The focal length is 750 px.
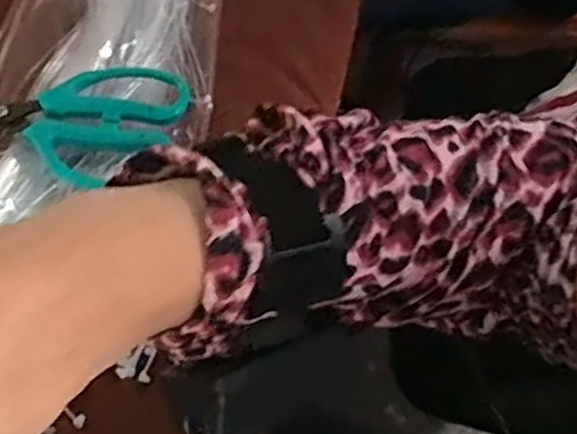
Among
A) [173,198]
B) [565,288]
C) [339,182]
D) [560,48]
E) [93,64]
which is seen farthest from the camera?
[560,48]

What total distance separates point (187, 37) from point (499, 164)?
23.9 cm

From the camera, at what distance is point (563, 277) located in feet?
0.937

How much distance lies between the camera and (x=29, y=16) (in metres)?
0.460

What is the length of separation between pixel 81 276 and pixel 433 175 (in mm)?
133

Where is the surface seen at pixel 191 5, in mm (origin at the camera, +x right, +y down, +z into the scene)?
(-62, -135, 467)

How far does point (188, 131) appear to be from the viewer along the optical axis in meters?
0.416

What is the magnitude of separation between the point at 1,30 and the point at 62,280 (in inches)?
12.40

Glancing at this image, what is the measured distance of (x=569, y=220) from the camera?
0.932 feet

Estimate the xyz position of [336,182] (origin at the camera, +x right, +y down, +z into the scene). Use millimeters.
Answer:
(16, -12, 256)

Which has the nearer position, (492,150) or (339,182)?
(339,182)

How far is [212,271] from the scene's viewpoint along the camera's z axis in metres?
0.222

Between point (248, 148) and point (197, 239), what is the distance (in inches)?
2.42

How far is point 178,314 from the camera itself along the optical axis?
8.61 inches

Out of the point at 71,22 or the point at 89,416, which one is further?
the point at 71,22

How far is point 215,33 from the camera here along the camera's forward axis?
459 mm

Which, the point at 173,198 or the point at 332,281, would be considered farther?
the point at 332,281

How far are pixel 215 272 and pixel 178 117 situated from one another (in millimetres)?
215

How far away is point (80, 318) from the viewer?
0.656 feet

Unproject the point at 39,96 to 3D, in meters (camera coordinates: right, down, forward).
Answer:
(-0.142, -0.068, 0.413)

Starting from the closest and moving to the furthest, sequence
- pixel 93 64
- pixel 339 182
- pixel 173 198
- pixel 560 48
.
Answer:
pixel 173 198, pixel 339 182, pixel 93 64, pixel 560 48

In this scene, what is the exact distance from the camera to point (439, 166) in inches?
10.94

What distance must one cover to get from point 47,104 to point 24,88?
0.029 metres
